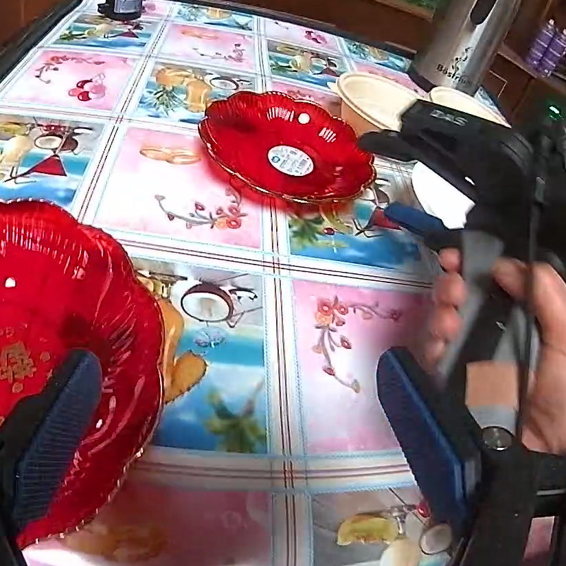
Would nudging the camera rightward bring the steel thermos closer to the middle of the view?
yes
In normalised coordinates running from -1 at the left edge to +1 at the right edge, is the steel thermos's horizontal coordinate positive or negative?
positive
